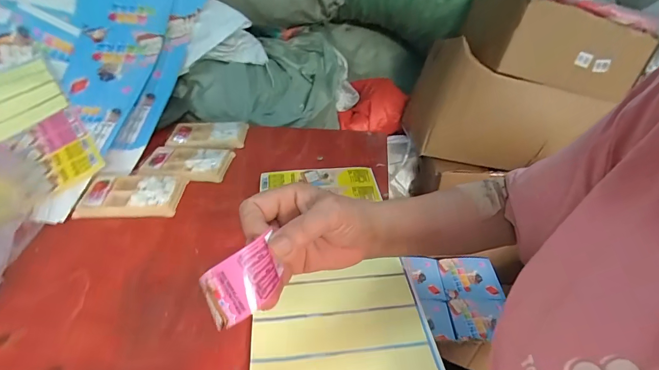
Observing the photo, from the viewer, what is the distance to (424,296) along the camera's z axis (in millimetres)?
963

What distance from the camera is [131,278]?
395 millimetres

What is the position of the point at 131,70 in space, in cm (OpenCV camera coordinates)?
(-34.5, -19.9, 60.1)

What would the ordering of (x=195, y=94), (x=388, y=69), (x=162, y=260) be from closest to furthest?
(x=162, y=260)
(x=195, y=94)
(x=388, y=69)

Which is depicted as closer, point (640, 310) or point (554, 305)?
point (640, 310)

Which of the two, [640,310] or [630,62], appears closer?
[640,310]

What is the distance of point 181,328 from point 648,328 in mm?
360

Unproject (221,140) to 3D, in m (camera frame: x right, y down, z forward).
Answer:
(-0.186, -0.076, 0.596)

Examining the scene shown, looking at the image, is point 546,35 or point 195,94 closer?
point 195,94

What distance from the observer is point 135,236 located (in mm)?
441

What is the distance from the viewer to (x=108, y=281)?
39.1cm

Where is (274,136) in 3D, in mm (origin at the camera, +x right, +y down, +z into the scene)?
(-100, -88, 630)

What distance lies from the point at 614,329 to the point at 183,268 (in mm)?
392

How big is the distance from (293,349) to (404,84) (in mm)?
1142

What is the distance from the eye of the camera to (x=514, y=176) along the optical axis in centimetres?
36.8

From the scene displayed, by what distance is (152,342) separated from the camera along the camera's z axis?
1.101ft

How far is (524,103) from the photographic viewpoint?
0.856 meters

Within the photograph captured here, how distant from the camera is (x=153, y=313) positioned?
0.359 m

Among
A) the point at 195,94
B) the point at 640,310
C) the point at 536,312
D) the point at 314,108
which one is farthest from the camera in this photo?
the point at 314,108

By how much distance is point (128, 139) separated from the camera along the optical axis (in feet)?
1.868

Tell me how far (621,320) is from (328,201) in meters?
0.183

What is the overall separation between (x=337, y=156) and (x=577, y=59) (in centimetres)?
64.9

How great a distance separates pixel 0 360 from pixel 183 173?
11.40 inches
